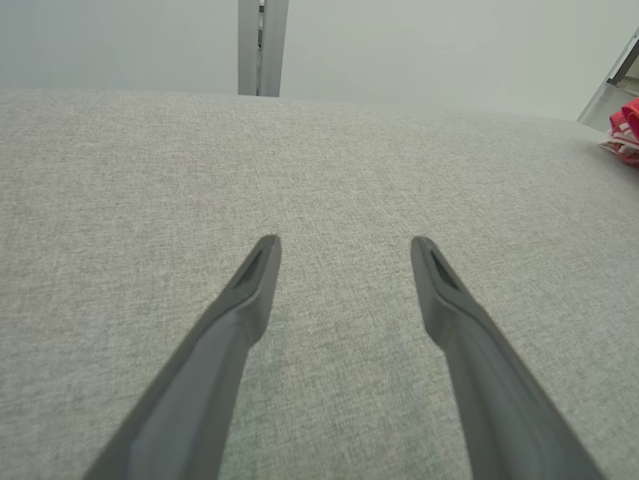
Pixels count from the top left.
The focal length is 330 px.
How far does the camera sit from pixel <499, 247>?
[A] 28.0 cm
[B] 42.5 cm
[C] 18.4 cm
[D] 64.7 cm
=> [C]
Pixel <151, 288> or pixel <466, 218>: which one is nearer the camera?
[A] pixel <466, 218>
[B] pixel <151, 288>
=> [B]
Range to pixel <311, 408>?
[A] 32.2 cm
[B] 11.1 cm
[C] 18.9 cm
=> [B]
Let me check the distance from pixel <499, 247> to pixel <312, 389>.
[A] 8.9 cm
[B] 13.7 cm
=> [B]
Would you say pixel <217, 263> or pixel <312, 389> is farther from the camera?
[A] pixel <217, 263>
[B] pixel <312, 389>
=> [A]
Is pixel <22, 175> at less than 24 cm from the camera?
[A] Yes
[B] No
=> [A]
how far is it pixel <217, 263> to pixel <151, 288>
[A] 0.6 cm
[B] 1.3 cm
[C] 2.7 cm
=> [C]
